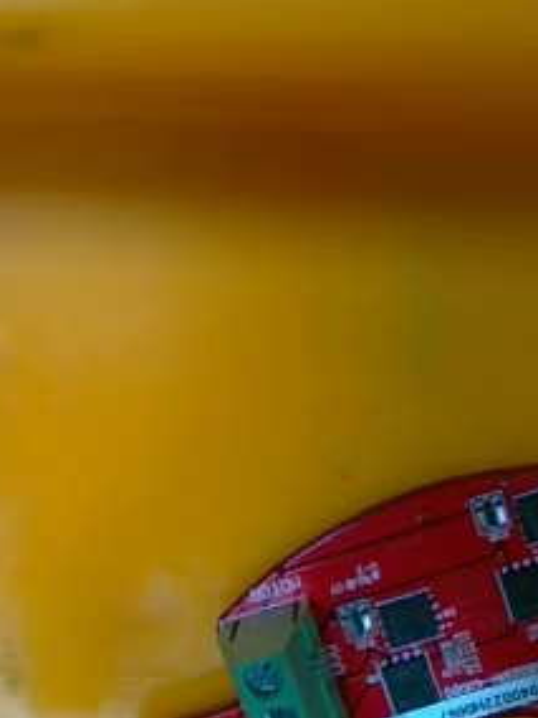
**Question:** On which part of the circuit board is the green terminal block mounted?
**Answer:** At its left end, near the edge

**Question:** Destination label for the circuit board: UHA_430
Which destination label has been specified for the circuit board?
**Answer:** UHA_430

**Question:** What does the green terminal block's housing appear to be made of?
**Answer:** The housing appears to be made of plastic.

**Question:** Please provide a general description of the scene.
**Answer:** A red circuit board with a curved edge lies at the lower right of the view, partly out of frame. It carries a green screw terminal, several dark chips and a pale printed label. The rest of the view is a smooth yellow-orange surface with a darker band across the upper part.

**Question:** distance between the spot at (175, 658) and the round red circuit board seen at (478, 565)?
**Answer:** 0.037 meters.

